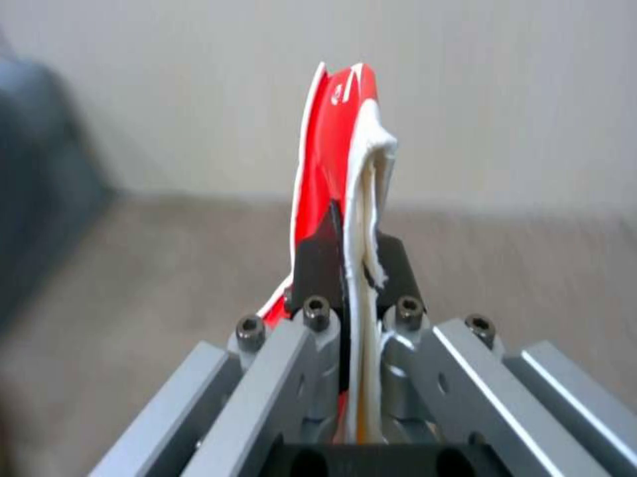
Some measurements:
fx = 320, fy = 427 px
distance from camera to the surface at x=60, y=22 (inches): 24.9
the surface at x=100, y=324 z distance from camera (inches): 24.4
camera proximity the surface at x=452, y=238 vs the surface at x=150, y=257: surface at x=452, y=238
